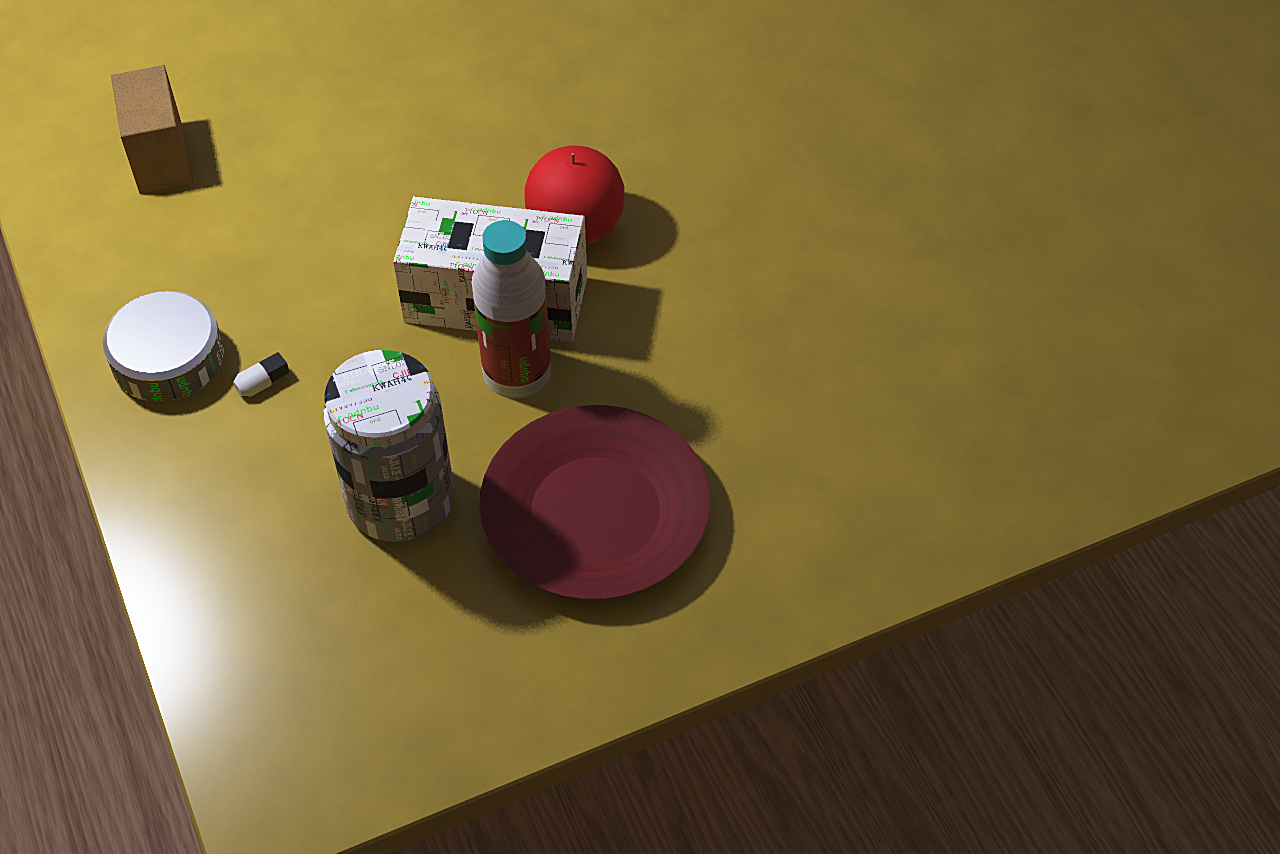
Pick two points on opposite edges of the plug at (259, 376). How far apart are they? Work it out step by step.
Physical size: about 4.2 cm
Endpoints: (236, 389), (286, 362)
Apparent size = sqrt((286 - 236)^2 + (389 - 362)^2) = 57 px
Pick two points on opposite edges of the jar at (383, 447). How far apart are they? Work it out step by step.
Physical size: about 7.6 cm
Endpoints: (334, 459), (445, 432)
Apparent size = sqrt((445 - 334)^2 + (459 - 432)^2) = 114 px
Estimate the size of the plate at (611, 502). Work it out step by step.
Physical size: about 16.3 cm
Endpoints: (480, 502), (709, 502)
Apparent size = 709 - 480 = 229 px
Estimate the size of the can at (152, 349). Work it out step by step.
Physical size: about 8.3 cm
Endpoints: (109, 364), (218, 328)
Apparent size = sqrt((218 - 109)^2 + (364 - 328)^2) = 115 px
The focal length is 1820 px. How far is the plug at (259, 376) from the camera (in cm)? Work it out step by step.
Depth = focal length * physical size / apparent size = 1820 * 4.2 / 57 = 134.1 cm
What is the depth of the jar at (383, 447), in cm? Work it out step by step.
Depth = focal length * physical size / apparent size = 1820 * 7.6 / 114 = 121.3 cm
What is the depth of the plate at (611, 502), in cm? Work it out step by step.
Depth = focal length * physical size / apparent size = 1820 * 16.3 / 229 = 129.5 cm
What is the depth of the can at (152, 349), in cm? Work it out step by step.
Depth = focal length * physical size / apparent size = 1820 * 8.3 / 115 = 131.4 cm
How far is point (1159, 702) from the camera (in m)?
1.969
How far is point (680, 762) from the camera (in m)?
1.930
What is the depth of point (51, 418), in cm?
219.4
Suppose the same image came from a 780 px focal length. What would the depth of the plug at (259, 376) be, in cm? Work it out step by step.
Depth = focal length * physical size / apparent size = 780 * 4.2 / 57 = 57.5 cm
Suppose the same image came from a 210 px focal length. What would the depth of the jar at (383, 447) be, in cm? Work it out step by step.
Depth = focal length * physical size / apparent size = 210 * 7.6 / 114 = 14.0 cm
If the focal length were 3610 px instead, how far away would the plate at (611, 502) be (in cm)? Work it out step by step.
Depth = focal length * physical size / apparent size = 3610 * 16.3 / 229 = 257.0 cm
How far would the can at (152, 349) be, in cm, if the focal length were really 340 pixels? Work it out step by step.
Depth = focal length * physical size / apparent size = 340 * 8.3 / 115 = 24.5 cm
